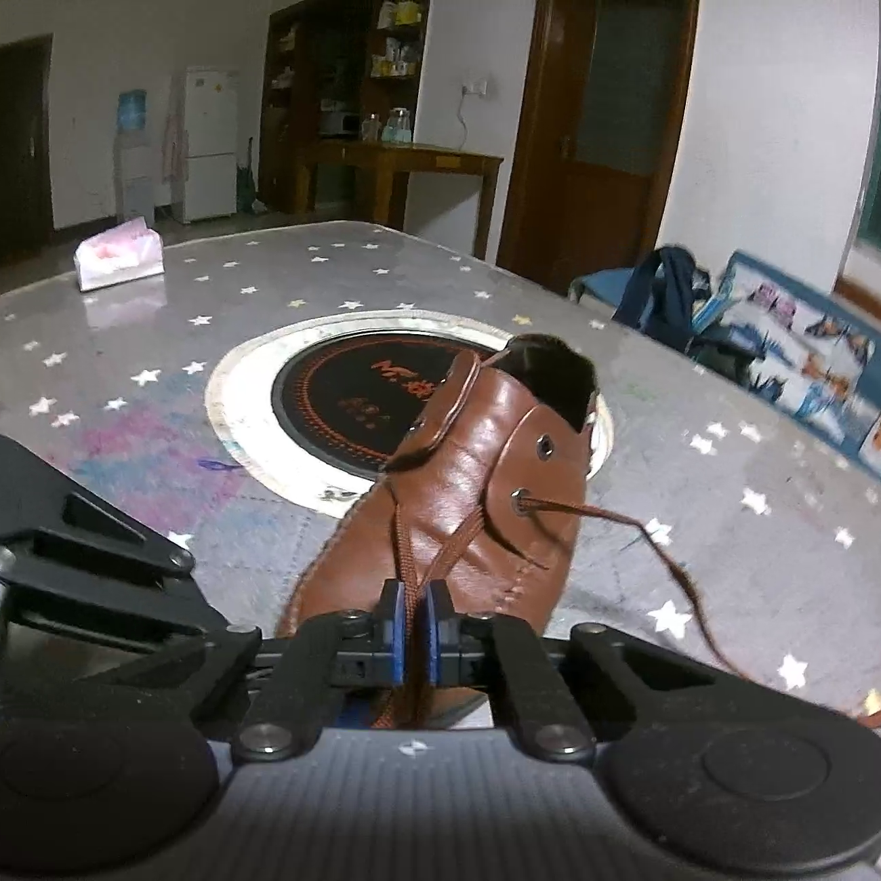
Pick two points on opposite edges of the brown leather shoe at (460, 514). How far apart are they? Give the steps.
Physical span ≈ 9.4 cm
Endpoints: (388, 463), (563, 587)
Apparent span = √((563 - 388)² + (587 - 463)²) = 214 px
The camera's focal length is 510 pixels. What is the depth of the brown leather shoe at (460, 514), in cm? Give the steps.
Depth = focal length × physical span / apparent span = 510 × 9.4 / 214 = 22.4 cm
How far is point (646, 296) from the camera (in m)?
1.181
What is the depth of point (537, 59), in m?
1.759
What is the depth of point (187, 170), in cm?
320.4
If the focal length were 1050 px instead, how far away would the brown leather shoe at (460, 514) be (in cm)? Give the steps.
Depth = focal length × physical span / apparent span = 1050 × 9.4 / 214 = 46.1 cm
